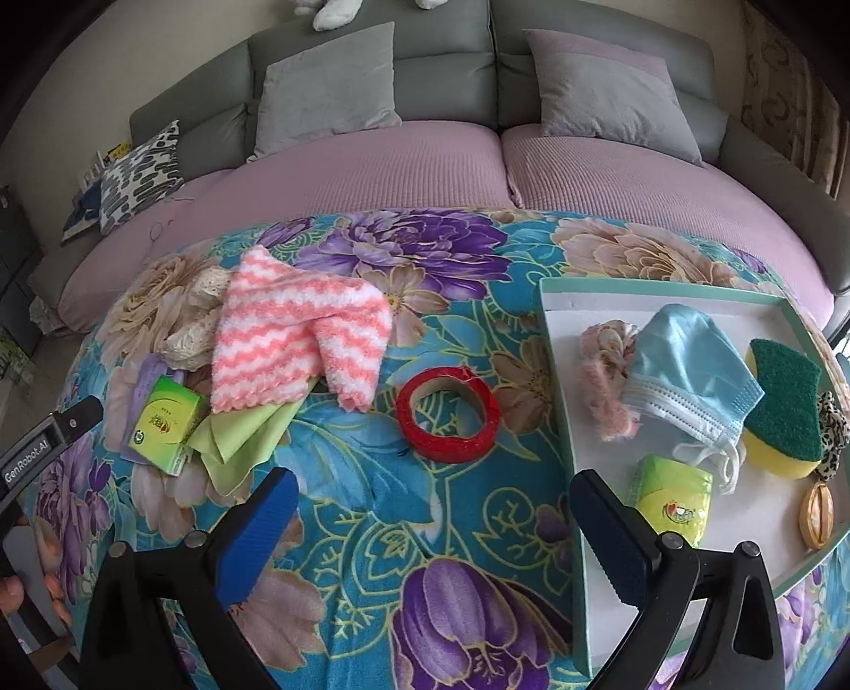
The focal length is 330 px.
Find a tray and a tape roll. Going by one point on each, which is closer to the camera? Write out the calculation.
Tray: pixel (597, 298), depth ≈ 20.9 cm
Tape roll: pixel (441, 449), depth ≈ 16.3 cm
Compare the depths: 16.3 < 20.9
Closer to the camera: tape roll
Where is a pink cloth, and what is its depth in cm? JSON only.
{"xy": [290, 324], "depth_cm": 19.6}
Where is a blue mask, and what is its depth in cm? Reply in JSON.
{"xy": [689, 377], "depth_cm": 12.5}
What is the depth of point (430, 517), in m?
0.157
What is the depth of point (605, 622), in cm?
11.1
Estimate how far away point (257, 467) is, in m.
0.176
